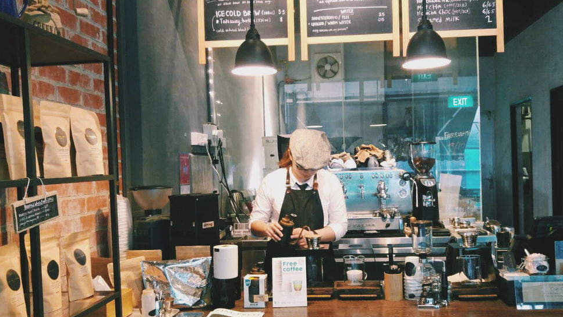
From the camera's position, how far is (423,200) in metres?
3.86

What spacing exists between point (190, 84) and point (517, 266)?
280 cm

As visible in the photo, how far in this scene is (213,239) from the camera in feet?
9.77

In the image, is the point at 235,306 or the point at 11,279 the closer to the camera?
the point at 11,279

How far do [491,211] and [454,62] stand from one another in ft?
12.8

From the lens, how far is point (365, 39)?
3.37m

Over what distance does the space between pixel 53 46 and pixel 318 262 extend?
1.45 m

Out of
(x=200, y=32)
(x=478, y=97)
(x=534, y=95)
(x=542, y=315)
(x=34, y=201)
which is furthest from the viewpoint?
(x=534, y=95)

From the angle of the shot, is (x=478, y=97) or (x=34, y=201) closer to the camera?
(x=34, y=201)

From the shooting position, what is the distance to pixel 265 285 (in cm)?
213

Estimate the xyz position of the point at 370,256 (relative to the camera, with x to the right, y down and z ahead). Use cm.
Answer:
(69, 75, 362)

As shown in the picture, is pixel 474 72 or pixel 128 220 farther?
pixel 474 72

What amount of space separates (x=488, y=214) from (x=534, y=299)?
21.1ft

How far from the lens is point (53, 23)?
1683mm

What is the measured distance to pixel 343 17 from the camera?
11.1ft

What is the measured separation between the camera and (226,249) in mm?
2107

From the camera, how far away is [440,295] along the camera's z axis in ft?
6.80

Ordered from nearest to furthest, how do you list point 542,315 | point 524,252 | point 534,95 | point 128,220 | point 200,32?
point 542,315, point 524,252, point 128,220, point 200,32, point 534,95

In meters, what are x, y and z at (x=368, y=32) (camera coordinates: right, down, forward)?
(0.61, -0.89, 3.38)

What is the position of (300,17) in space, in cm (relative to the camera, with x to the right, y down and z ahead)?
(14, -99, 341)

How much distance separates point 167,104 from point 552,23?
474 cm

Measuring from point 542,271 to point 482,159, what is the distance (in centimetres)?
674

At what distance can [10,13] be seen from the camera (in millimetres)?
1424
